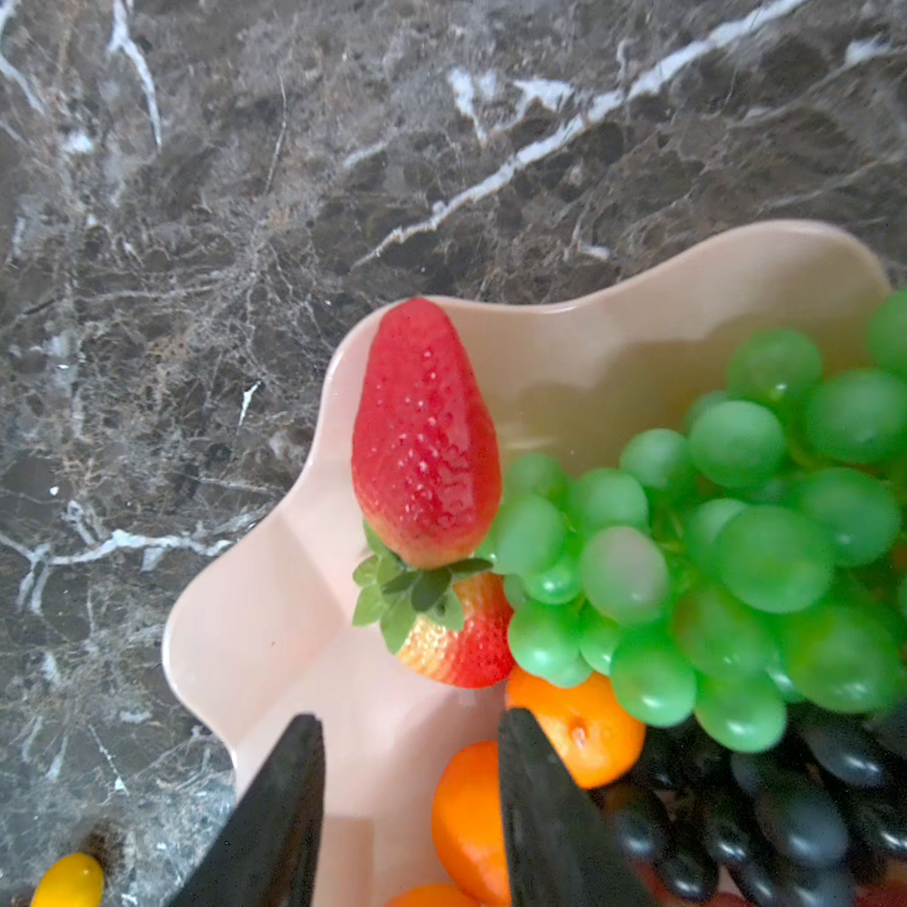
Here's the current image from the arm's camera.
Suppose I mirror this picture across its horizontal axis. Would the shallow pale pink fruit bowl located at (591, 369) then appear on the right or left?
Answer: right
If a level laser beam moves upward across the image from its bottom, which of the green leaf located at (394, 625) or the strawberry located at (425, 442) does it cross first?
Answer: the green leaf
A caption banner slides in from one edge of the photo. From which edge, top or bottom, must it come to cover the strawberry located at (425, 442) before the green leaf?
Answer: top
